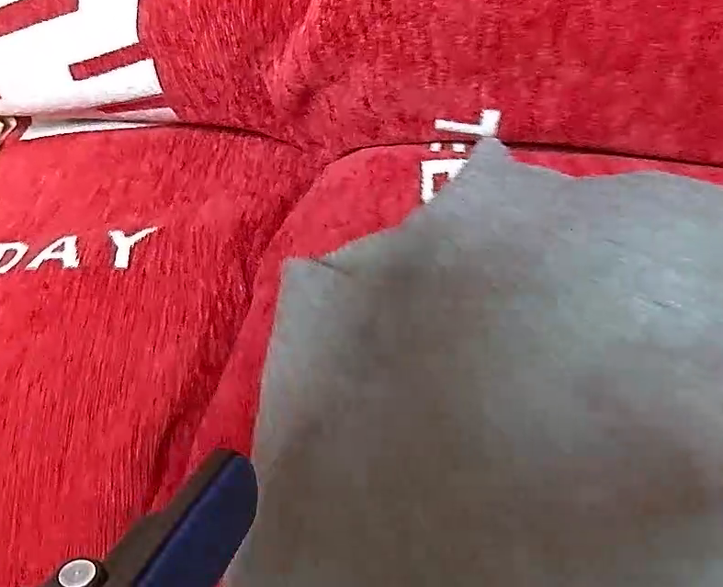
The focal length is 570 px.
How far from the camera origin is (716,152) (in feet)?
0.710

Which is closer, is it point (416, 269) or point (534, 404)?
point (534, 404)

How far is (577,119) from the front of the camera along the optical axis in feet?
0.753

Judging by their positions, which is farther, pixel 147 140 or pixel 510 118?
pixel 147 140

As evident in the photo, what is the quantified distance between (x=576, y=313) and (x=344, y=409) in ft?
0.285

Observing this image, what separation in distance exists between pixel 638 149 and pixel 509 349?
12.5 cm

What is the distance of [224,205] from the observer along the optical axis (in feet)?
0.959

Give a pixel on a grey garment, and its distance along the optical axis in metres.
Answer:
(604, 399), 0.166 metres

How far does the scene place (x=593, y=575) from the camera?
13.4cm

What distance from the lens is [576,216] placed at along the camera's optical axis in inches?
8.46

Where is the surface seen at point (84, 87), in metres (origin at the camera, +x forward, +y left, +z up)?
(0.279, 0.163, 0.112)

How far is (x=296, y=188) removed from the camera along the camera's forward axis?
0.322 meters

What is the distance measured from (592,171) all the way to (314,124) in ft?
0.494

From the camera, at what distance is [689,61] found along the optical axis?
7.22 inches

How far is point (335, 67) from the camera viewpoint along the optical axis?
250 mm

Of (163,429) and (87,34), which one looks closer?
(163,429)

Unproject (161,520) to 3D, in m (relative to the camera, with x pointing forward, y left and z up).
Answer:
(0.092, 0.038, -0.040)

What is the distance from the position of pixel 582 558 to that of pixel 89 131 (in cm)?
37.0
